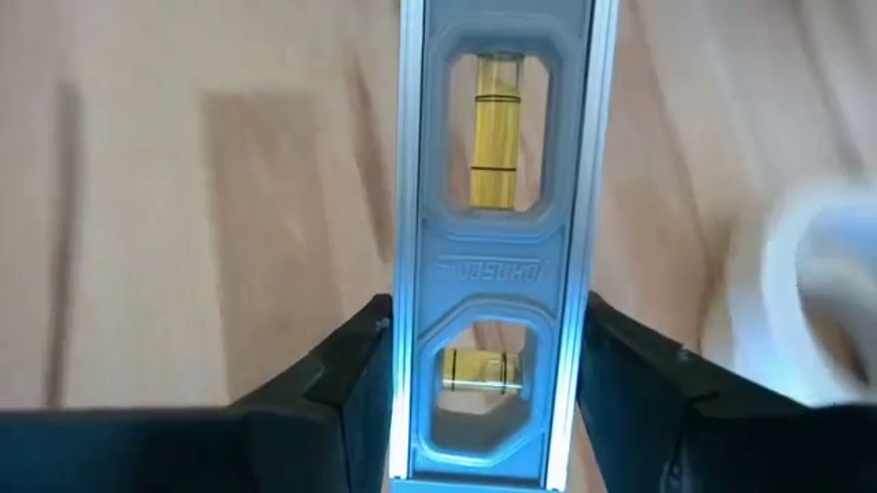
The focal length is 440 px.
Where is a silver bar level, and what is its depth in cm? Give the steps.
Location: (500, 206)
Edge pixels: (396, 243), (591, 248)
Apparent size = sqrt((591 - 396)^2 + (248 - 243)^2) = 195 px
Real size ≈ 3.7 cm
Distance from the camera = focal length * real size / apparent size = 440 * 3.7 / 195 = 8.3 cm
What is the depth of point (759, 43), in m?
0.262
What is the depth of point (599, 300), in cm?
9.7
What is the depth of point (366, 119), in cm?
19.2
